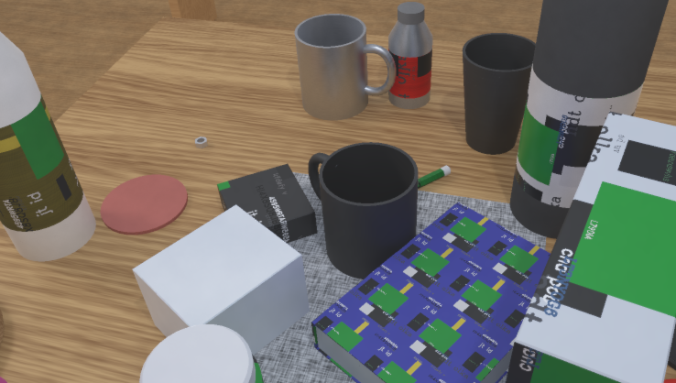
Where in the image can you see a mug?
(365, 224)

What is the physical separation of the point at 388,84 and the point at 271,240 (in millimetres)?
300

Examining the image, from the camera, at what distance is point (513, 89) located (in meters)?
0.624

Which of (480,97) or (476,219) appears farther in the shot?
(480,97)

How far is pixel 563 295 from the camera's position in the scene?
0.275m

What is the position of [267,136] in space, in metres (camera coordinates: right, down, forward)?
(-0.081, -0.064, 0.738)

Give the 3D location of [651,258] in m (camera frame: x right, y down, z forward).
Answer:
(0.143, 0.031, 0.288)

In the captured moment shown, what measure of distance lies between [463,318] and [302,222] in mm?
183

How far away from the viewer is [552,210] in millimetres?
570

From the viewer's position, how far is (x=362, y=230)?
526 mm

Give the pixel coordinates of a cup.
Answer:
(496, 90)

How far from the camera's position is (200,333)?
359 millimetres

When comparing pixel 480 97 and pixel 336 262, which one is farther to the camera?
pixel 480 97

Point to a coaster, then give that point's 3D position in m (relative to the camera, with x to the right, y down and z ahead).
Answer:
(144,204), at (-0.198, 0.014, 0.655)

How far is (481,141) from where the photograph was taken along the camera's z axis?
68.1 centimetres

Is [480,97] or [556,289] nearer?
[556,289]

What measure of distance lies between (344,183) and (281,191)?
0.221 ft

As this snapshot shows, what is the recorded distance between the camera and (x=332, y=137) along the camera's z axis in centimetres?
72.9

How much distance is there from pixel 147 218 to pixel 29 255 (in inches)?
4.37

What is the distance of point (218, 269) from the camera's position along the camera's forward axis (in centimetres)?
48.9

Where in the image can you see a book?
[436,316]
